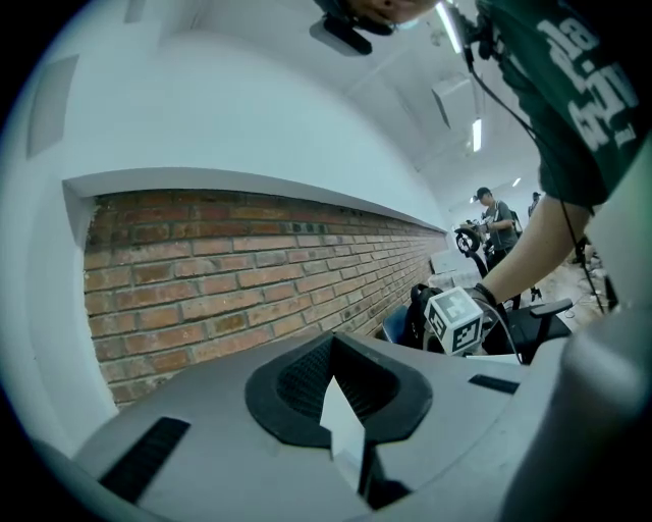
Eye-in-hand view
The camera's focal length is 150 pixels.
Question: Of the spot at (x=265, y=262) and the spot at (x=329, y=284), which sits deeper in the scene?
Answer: the spot at (x=329, y=284)

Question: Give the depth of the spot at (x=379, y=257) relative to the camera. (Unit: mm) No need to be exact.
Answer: 968 millimetres

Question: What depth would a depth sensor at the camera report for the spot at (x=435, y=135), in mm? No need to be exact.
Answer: 1959 millimetres

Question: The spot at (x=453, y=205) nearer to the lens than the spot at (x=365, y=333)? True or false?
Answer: false

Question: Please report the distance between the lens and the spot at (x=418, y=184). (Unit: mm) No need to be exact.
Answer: 2096 millimetres

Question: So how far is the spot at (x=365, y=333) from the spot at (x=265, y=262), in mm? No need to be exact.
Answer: 574 millimetres

